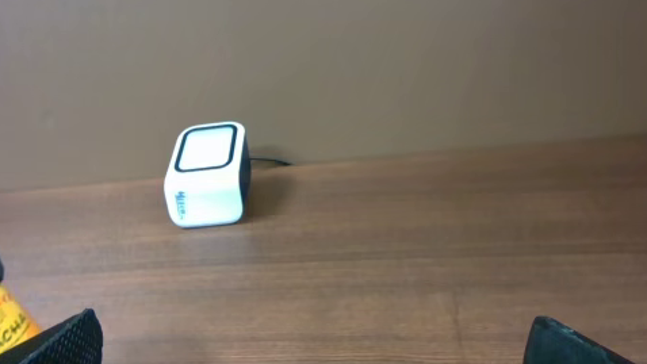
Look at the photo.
What distance is point (265, 175) from the camera at? Answer in a sentence.
It's roughly 24.7 in from the lens.

Distance of point (532, 233) from the lens? Answer in a sentence.
I'd estimate 16.9 in.

Along the viewing direction, how far away is point (279, 191)? Tell me briefly.
22.6 in from the camera.

For point (286, 345) and point (56, 145), which is farther from the camera? Answer in a sentence.
Point (56, 145) is the farther one.

Depth to point (440, 207), please. Tell me briefly.
Somewhere near 19.3 in.

